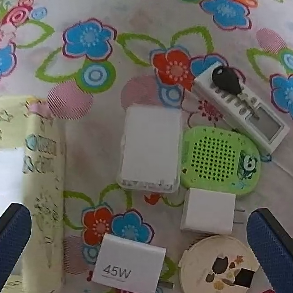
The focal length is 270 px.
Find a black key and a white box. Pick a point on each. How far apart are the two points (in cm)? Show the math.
Black key: at (226, 82), depth ≈ 28.9 cm
White box: at (151, 148), depth ≈ 25.1 cm
Offset across the image ≈ 11.3 cm
Depth offset = 28.9 - 25.1 = 3.8 cm
Total distance = √(offset across the image² + depth offset²) = √(11.3² + 3.8²) = 11.9 cm
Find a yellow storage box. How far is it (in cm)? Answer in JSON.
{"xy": [42, 157], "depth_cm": 19.0}
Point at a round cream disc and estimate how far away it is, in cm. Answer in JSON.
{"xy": [218, 271], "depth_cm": 22.2}
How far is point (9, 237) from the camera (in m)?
0.089
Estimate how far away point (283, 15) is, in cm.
39.0
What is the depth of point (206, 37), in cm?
35.4
